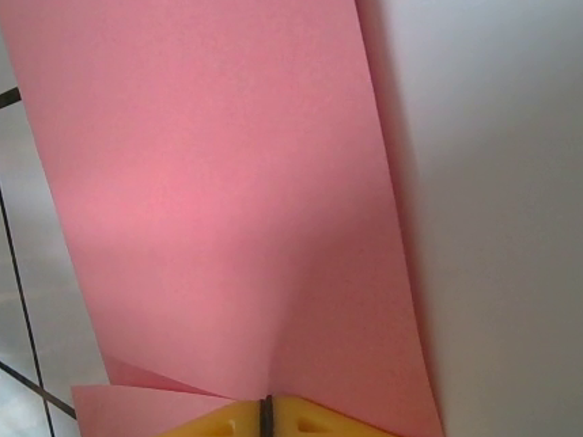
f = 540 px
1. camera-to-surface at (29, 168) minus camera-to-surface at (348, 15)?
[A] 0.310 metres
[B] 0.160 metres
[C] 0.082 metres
[C]
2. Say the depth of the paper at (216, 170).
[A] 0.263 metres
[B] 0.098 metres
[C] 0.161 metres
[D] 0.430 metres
[B]
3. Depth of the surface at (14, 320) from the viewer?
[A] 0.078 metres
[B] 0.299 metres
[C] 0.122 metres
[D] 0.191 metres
[D]
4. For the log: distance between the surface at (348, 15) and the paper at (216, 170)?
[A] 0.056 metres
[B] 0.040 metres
[B]
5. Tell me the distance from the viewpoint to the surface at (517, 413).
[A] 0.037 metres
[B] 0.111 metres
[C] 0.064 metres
[C]
